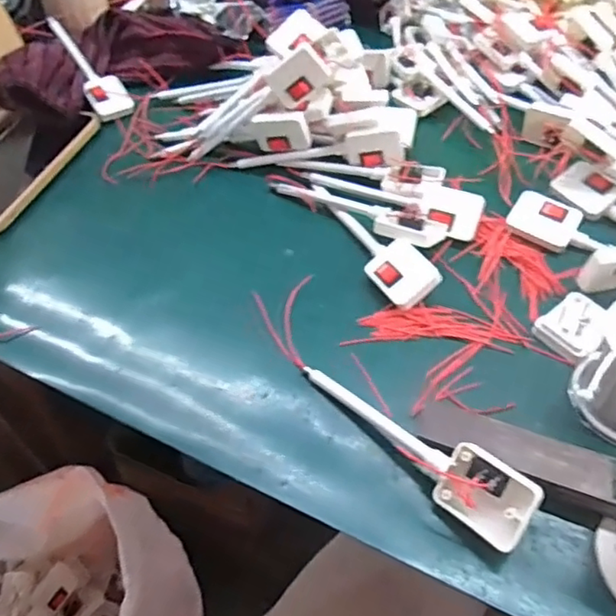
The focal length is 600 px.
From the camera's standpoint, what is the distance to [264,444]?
14.81 inches

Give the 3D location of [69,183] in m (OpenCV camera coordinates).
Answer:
(-0.211, -0.110, 0.516)

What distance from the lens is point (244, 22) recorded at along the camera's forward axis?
1.943ft

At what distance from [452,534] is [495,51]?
440mm

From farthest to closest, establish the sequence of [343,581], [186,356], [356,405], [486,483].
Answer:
[343,581] → [186,356] → [356,405] → [486,483]

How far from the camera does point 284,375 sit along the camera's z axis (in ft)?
1.311

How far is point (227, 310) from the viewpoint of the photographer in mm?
440

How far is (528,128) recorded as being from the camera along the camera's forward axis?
530mm

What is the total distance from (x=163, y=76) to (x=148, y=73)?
0.048 feet

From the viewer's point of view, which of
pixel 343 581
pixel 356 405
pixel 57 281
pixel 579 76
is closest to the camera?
pixel 356 405

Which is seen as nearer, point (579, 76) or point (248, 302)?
point (248, 302)

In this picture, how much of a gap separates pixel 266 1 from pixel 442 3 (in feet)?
0.661

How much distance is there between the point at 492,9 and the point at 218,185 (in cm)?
34.5

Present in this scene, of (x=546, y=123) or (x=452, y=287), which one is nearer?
(x=452, y=287)

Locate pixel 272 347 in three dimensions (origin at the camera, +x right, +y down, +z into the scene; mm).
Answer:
(-24, 26, 412)

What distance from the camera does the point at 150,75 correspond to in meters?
0.562

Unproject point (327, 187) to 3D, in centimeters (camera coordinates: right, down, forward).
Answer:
(1.6, -10.2, 49.8)

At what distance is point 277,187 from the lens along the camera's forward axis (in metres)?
0.499

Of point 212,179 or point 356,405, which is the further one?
point 212,179

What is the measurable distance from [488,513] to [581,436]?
8.7 cm

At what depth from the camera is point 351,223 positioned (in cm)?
46.9

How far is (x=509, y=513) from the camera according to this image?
32.3 cm

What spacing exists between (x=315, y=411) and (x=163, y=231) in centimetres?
20.2
